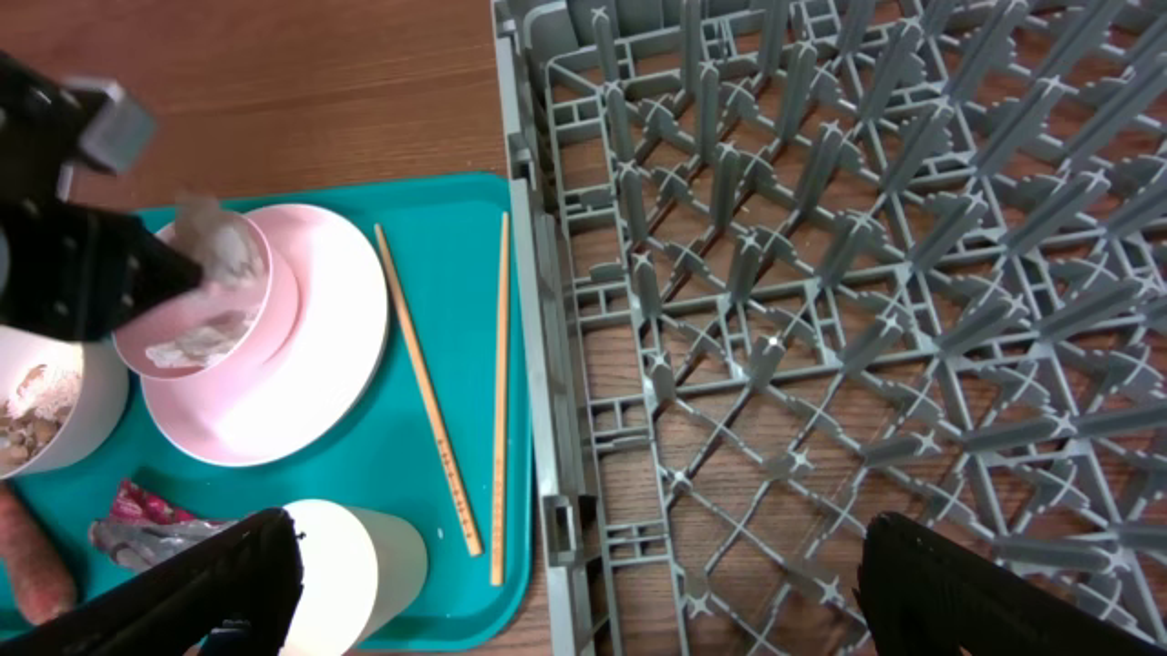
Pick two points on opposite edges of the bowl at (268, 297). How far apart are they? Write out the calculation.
Physical size ≈ 10.9 cm
Opposite edges: (154, 378), (285, 262)
Size in the image = √((285 − 154)² + (378 − 262)²) = 175 px
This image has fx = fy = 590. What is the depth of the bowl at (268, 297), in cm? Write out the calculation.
Depth = focal length × physical size / size in the image = 590 × 10.9 / 175 = 36.7 cm
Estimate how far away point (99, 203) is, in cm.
49.6
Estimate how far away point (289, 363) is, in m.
0.41
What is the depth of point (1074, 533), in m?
0.29
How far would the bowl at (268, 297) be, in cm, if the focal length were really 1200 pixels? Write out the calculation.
Depth = focal length × physical size / size in the image = 1200 × 10.9 / 175 = 74.7 cm
